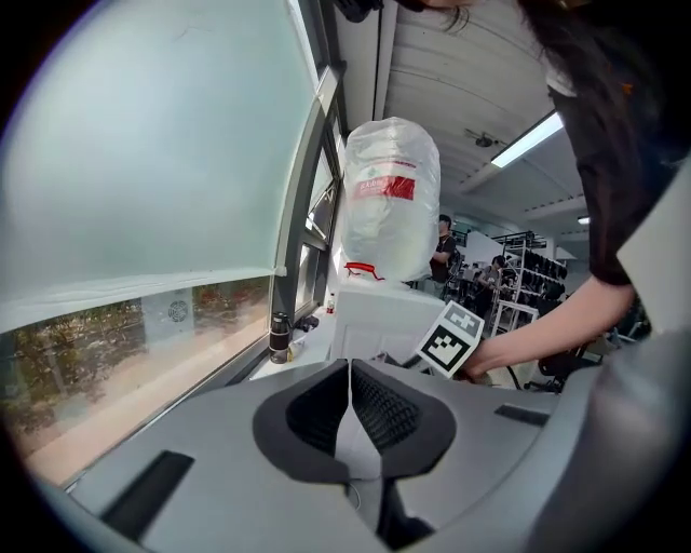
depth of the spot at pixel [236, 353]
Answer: approximately 608 millimetres
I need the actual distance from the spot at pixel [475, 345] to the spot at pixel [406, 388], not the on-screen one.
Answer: approximately 166 millimetres
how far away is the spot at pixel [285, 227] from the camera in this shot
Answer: approximately 819 millimetres
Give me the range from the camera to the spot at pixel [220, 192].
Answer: approximately 405 millimetres
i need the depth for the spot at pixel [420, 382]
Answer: approximately 74 millimetres
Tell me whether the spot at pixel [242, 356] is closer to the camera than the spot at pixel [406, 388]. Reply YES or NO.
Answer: NO
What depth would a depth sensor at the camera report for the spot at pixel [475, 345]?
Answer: approximately 165 millimetres
